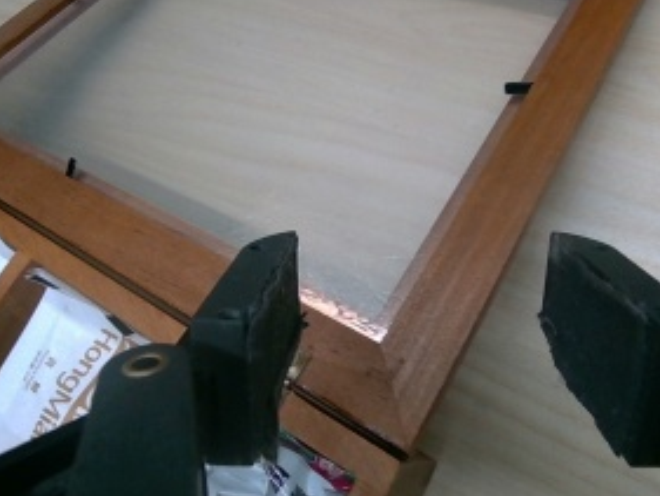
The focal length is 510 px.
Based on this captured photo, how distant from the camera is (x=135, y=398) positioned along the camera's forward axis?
63 millimetres

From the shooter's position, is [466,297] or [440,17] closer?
[466,297]

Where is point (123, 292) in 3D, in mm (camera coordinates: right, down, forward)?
(-56, 12, 145)

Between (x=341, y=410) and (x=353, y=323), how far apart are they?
2.1 cm

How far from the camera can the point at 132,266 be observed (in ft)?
0.492

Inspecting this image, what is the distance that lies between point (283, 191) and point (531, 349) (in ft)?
0.359

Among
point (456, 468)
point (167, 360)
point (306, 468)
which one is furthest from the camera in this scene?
point (456, 468)

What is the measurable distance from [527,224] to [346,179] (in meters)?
0.084

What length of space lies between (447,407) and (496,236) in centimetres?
5.9

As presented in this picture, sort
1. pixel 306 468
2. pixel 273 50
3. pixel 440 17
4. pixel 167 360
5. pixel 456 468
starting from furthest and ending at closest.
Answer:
pixel 273 50
pixel 440 17
pixel 456 468
pixel 306 468
pixel 167 360

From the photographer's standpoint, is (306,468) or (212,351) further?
(306,468)

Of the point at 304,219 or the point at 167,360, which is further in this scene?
the point at 304,219

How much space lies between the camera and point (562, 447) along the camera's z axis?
140mm

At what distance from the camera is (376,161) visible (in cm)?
19.5

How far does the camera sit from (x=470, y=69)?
0.196m

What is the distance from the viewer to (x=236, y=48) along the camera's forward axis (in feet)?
0.805

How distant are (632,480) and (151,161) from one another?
21.6cm

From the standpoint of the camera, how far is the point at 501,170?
0.450 ft

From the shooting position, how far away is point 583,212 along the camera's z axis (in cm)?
16.1

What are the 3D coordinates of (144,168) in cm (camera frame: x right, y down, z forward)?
(-8.2, -3.6, 23.4)

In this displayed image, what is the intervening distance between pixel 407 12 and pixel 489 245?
13.8cm

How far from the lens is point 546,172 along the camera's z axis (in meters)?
0.133

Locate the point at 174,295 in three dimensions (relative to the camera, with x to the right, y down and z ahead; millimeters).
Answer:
(-41, 12, 142)
